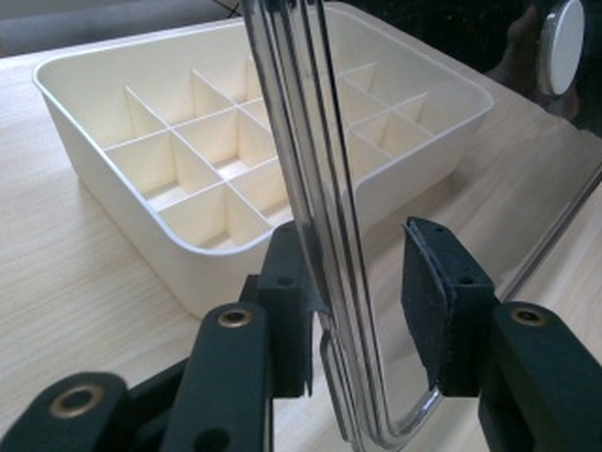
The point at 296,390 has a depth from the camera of 8 cm.
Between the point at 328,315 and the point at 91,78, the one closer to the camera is the point at 328,315.
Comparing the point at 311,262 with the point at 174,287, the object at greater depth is the point at 174,287.
